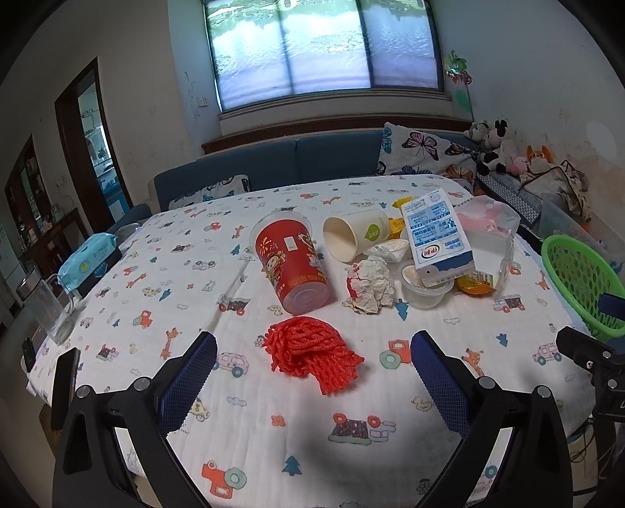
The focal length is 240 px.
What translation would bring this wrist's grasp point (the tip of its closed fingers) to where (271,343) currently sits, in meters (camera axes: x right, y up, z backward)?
(-0.036, -0.034, -0.075)

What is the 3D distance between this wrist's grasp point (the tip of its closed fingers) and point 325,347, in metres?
0.067

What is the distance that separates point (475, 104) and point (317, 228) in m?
1.686

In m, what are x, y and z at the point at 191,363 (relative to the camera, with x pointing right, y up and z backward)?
(-0.048, -0.039, -0.082)

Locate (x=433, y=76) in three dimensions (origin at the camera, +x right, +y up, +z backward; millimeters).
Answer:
(1094, 1706, -1446)

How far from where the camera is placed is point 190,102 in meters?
1.284

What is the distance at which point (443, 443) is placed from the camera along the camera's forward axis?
5.39 inches

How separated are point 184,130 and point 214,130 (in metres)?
0.443

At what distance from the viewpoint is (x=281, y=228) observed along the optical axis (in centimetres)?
29.9

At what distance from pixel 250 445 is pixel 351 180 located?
0.635 meters

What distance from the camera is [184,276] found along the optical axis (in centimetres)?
38.8

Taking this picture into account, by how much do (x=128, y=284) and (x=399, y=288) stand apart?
50.1 centimetres

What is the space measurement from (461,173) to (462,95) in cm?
72.0

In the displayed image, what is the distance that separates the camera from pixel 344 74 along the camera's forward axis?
155.6 centimetres

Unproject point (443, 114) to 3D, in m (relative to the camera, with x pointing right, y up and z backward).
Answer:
(1.163, 1.340, -1.576)

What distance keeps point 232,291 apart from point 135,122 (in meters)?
1.895

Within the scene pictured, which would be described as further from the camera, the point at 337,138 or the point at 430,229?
the point at 337,138

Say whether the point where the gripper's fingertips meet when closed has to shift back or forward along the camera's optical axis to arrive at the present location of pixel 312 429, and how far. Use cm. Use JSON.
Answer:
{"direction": "forward", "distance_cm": 4.2}

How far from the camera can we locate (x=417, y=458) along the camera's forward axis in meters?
0.133

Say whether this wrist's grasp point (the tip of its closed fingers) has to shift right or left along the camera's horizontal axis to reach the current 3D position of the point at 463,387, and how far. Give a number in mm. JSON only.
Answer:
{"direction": "right", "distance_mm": 52}

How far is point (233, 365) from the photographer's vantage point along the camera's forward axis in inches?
9.23

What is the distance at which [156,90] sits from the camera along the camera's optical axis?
109.0 centimetres

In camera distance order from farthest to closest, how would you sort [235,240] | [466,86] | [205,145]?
[205,145] → [466,86] → [235,240]

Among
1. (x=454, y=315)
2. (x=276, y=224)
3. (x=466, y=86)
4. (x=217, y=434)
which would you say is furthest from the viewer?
(x=466, y=86)

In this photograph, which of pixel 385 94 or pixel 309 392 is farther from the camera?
pixel 385 94

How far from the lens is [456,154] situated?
1.066 metres

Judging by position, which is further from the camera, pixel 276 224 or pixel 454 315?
pixel 276 224
